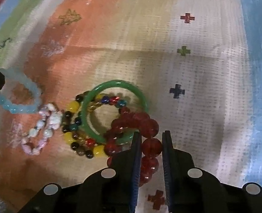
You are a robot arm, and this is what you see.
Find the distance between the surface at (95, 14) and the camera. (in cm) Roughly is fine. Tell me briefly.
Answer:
The estimated depth of the surface at (95, 14) from the camera is 27cm.
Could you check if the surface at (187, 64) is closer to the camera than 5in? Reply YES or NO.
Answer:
NO.
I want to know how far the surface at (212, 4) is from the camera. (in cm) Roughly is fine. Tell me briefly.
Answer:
From the viewpoint of this photo, the surface at (212, 4) is 23cm away.
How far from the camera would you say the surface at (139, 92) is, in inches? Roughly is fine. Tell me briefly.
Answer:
Along the camera's viewing axis, the surface at (139, 92) is 8in out.
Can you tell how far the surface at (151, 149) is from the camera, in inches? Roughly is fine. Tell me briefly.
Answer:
The surface at (151, 149) appears at a camera distance of 5in.
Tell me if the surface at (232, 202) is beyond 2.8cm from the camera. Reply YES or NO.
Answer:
YES.
